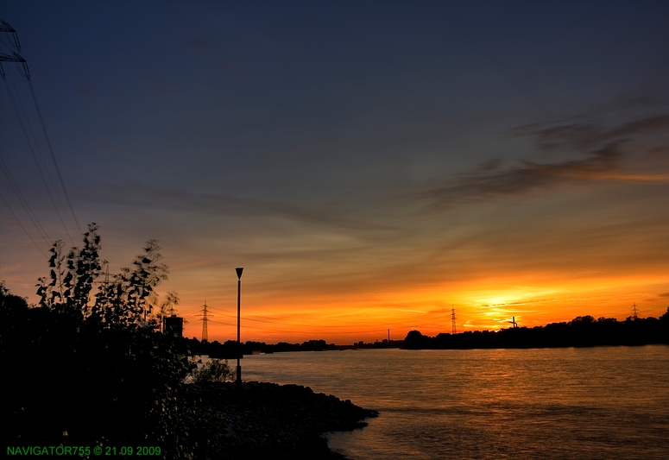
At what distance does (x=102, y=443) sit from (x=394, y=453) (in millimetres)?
31513

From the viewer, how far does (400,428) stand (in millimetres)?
51125

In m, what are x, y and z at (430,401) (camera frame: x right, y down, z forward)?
(14.27, 25.59, 78.81)

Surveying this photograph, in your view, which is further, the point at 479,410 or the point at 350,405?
the point at 479,410

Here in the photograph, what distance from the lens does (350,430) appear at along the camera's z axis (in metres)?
47.9

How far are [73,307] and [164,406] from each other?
10.6 feet

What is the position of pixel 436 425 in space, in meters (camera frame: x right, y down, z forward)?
(10.49, 20.18, 54.50)

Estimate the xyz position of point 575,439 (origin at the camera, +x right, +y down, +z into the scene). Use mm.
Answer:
(21721, 18918, 47719)

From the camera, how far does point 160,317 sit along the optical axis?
557 inches

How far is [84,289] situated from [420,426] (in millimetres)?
46516

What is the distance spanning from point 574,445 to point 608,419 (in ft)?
64.1

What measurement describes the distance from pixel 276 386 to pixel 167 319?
38904mm

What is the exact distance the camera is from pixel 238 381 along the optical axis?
4706 cm

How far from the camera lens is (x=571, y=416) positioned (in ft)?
209

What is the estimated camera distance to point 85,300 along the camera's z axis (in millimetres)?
13023

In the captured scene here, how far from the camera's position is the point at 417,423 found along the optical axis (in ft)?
181

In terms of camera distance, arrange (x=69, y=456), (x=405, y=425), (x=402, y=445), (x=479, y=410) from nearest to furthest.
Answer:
(x=69, y=456), (x=402, y=445), (x=405, y=425), (x=479, y=410)

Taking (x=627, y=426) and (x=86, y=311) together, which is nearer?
(x=86, y=311)

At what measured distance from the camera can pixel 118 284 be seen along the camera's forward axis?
13.4 metres

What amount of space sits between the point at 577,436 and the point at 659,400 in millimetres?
37526

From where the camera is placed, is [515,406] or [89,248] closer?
[89,248]

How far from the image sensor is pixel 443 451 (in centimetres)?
4138

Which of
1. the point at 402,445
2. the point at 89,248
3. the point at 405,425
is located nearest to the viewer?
the point at 89,248
